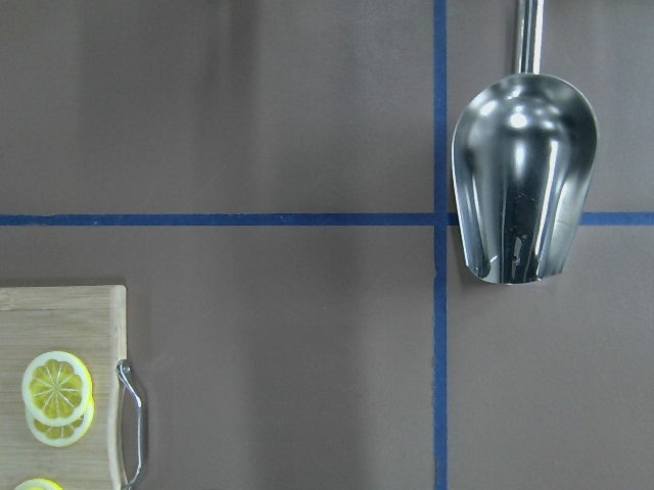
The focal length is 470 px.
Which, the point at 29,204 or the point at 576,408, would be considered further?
the point at 29,204

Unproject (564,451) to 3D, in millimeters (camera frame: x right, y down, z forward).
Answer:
(177, 156, 353)

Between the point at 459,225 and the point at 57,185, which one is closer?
the point at 459,225

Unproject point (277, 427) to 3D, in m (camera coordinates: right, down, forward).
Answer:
(-0.041, 0.148, 0.380)

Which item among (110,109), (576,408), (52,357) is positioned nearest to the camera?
(576,408)

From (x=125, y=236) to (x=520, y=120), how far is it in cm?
32.5

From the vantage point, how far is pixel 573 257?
1.179 feet

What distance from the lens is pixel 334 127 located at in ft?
1.267

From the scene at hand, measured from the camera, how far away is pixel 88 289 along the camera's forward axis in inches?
15.33

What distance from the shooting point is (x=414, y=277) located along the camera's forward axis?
373mm

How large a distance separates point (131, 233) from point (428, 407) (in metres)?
0.283

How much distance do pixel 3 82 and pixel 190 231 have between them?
225mm

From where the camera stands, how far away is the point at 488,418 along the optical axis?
14.21 inches

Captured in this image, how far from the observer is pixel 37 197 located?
1.359ft

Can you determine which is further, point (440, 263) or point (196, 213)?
point (196, 213)

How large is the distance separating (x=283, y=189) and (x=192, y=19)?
0.169 metres

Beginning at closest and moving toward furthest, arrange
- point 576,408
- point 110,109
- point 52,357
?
point 576,408 < point 52,357 < point 110,109

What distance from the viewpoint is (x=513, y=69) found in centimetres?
37.1

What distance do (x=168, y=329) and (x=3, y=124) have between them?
240 mm

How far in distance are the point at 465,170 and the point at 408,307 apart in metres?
0.114

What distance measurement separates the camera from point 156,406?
39.1 centimetres

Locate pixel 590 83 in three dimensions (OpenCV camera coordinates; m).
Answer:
(0.202, -0.124, 0.364)

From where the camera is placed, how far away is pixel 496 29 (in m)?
0.375
